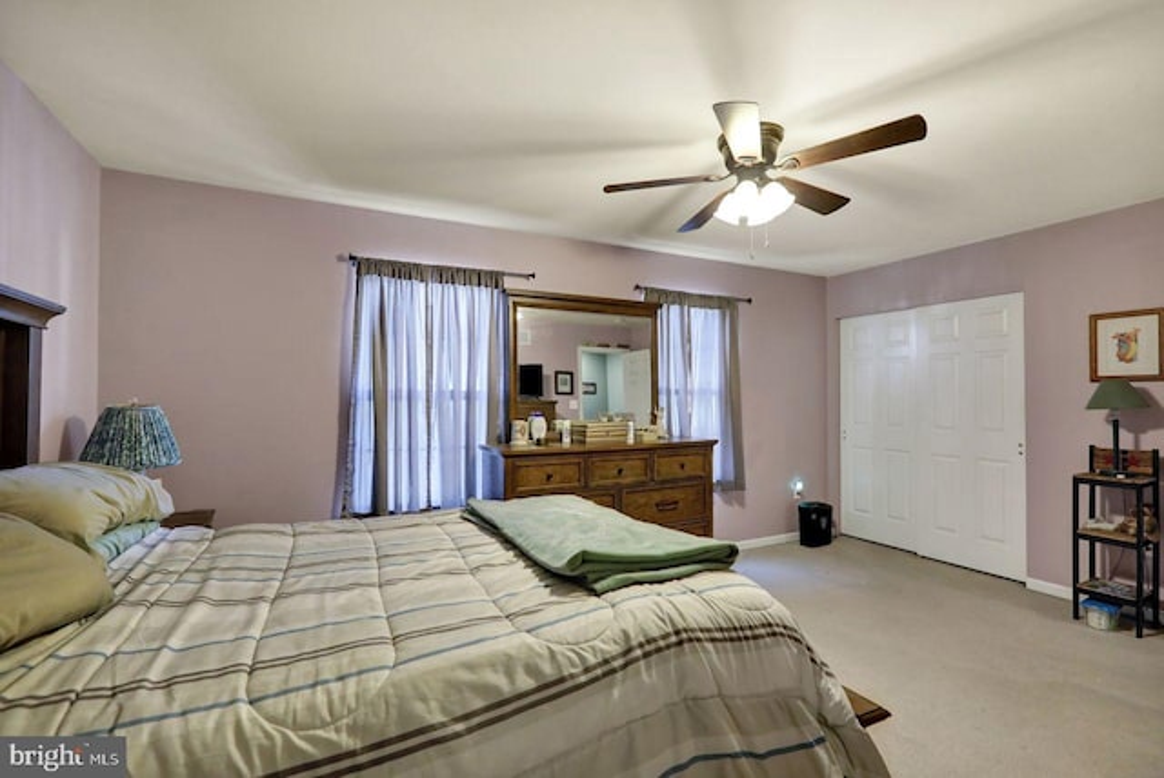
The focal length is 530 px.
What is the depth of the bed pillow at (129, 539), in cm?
168.1
